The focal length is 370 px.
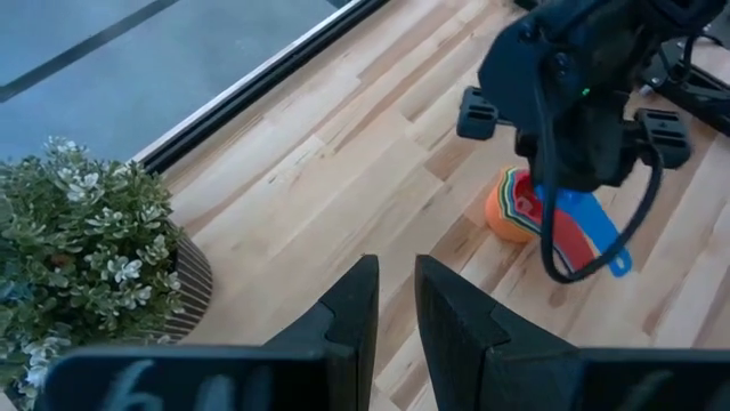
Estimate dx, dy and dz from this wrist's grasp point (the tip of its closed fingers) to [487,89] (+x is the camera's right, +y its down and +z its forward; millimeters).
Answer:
(66, -94, 124)

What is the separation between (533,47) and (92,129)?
168.9cm

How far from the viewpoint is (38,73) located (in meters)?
1.490

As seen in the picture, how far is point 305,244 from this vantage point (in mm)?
451

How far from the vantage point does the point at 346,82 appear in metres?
0.549

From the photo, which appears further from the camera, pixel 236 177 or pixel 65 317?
pixel 236 177

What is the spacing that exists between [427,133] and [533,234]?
20.1cm

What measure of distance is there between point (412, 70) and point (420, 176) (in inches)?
7.25

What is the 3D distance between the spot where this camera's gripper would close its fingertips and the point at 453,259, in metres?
0.366

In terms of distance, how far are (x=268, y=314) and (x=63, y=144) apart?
25.0 cm

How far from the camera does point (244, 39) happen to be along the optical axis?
1.647m

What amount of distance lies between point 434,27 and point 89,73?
5.149 feet

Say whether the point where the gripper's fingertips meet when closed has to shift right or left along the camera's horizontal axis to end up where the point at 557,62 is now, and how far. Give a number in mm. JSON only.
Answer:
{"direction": "right", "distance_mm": 92}

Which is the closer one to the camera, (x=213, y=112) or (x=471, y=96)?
(x=471, y=96)

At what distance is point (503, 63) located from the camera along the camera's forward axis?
0.714ft

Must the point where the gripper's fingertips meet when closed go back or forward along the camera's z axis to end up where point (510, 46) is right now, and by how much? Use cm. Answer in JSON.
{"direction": "forward", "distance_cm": 10.0}

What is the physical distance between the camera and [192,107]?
148.4 centimetres

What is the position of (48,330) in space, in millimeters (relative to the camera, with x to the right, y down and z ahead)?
(-203, 78, 233)

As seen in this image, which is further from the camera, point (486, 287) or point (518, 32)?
point (486, 287)

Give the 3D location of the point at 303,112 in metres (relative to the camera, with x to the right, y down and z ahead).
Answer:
(-0.089, -0.136, 0.522)

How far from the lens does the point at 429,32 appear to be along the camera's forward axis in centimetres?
60.5

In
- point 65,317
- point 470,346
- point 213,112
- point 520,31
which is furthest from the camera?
point 213,112

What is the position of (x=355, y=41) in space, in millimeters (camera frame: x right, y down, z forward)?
(-19, -263, 582)

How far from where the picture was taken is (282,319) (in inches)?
16.37

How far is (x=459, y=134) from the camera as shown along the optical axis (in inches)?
13.00

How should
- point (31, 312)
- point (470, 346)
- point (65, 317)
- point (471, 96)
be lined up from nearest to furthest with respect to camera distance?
point (470, 346) < point (31, 312) < point (65, 317) < point (471, 96)

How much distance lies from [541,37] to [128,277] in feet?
0.931
